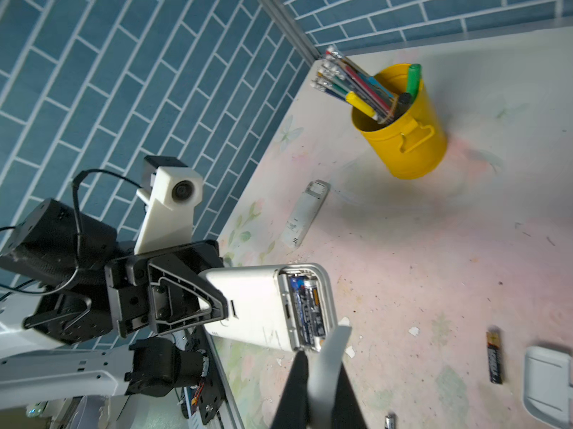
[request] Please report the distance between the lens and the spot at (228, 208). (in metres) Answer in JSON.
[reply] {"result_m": 0.798}
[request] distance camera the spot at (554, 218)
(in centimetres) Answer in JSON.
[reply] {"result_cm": 21.9}
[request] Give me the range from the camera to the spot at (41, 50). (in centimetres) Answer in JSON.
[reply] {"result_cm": 51.6}
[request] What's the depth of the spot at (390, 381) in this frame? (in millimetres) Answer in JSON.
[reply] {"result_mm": 275}
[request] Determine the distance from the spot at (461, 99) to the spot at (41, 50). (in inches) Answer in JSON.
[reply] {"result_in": 29.0}
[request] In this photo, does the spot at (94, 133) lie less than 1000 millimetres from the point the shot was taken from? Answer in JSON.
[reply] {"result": true}
